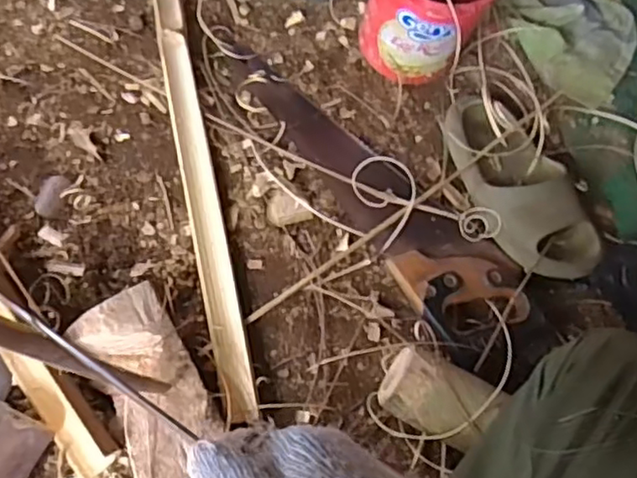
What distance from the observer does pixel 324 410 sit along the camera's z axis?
68.0 cm

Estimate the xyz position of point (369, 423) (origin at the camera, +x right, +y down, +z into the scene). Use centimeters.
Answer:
(5.2, 19.3, 67.9)

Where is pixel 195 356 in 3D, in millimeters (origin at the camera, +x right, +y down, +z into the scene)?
(-132, 125, 680)

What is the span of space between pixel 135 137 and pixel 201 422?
352mm

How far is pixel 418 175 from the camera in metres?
0.779

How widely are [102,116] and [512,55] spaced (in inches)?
20.64

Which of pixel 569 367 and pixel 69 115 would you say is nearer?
pixel 569 367

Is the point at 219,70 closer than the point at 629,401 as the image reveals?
No

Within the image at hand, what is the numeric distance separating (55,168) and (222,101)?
21.8 centimetres

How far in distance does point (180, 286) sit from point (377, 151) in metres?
0.285

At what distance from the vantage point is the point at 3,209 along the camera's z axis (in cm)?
71.8

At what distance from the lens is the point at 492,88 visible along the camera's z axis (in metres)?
0.819

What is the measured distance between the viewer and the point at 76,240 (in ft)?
2.335

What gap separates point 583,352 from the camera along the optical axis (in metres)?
0.551

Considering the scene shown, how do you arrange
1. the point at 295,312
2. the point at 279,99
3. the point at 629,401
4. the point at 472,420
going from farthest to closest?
the point at 279,99 → the point at 295,312 → the point at 472,420 → the point at 629,401

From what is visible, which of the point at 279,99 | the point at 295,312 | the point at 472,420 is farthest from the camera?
the point at 279,99

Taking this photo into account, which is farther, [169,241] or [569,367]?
[169,241]

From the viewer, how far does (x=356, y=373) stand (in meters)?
0.698

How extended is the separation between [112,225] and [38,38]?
29.2 centimetres

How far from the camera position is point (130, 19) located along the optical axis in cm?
81.7

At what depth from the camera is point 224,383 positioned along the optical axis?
2.180 feet

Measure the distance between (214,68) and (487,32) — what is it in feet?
1.176

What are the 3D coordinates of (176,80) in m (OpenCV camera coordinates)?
(-0.175, -0.195, 0.770)
